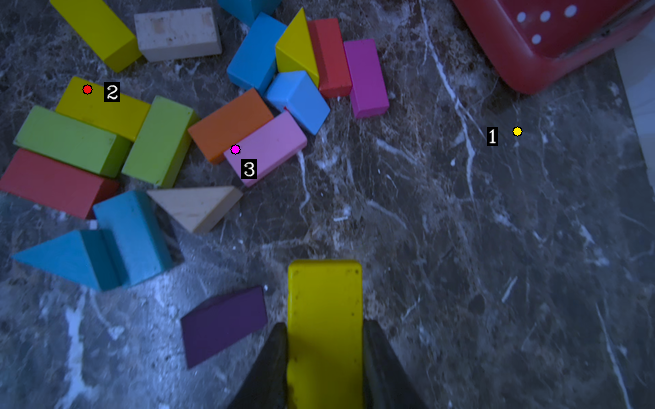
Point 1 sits 229 millimeters from the camera.
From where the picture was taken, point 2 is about 171 millimeters away.
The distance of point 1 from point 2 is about 375 millimeters.
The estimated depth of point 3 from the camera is 178 millimeters.
